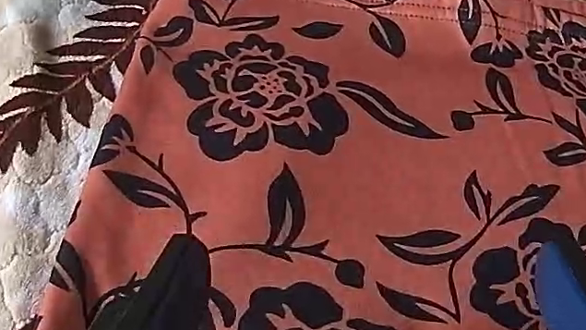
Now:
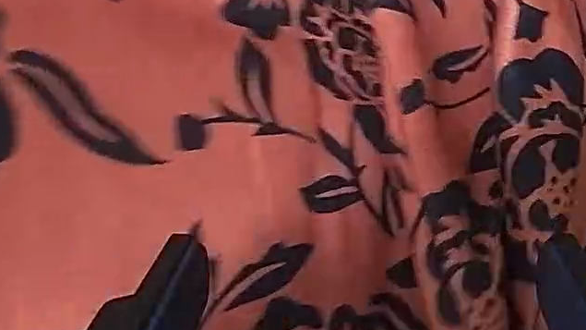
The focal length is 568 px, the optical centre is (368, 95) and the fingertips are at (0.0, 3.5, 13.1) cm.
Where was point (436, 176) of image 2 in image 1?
out of view
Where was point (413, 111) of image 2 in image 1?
out of view
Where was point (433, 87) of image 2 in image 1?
out of view
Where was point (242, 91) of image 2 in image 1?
[493, 97]
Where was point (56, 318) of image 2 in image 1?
[379, 223]
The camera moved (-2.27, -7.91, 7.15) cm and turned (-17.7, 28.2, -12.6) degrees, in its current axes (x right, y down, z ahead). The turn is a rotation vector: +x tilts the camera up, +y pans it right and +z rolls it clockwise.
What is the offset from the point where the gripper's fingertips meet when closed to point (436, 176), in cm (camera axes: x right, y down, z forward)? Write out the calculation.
Match in image 1: out of view, so can't triangulate
Estimated depth ~ 20.1 cm
Right of the camera = (x - centre x) * depth / focal length = (436 - 368) * 20.1 / 568 = 2.4 cm
Down from the camera = (y - centre y) * depth / focal length = (176 - 95) * 20.1 / 568 = 2.9 cm
Offset = (right, down, depth) - fingertips = (2.4, 2.9, 20.1) - (0.0, 3.5, 13.1) = (2.4, -0.6, 7.0) cm
Would the fingertips close on that exact spot? no
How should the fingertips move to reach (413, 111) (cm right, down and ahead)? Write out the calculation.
Match in image 1: out of view, so can't triangulate
Estimated depth ~ 20.9 cm
Right of the camera = (x - centre x) * depth / focal length = (413 - 368) * 20.9 / 568 = 1.7 cm
Down from the camera = (y - centre y) * depth / focal length = (111 - 95) * 20.9 / 568 = 0.6 cm
Offset = (right, down, depth) - fingertips = (1.7, 0.6, 20.9) - (0.0, 3.5, 13.1) = (1.7, -2.9, 7.8) cm
Would the fingertips close on that exact spot? no
